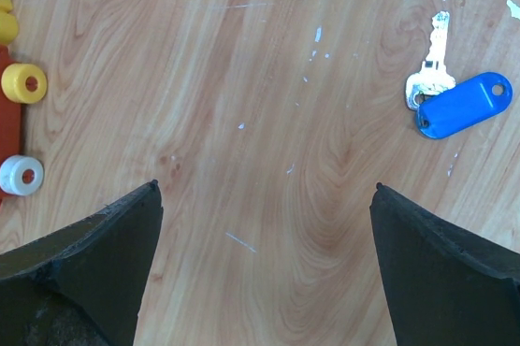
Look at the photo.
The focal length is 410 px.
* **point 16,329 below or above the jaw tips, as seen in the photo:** below
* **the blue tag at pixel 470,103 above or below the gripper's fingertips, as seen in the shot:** above
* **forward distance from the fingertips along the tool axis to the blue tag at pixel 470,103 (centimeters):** 6.4
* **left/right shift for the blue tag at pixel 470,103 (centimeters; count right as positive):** 10.2
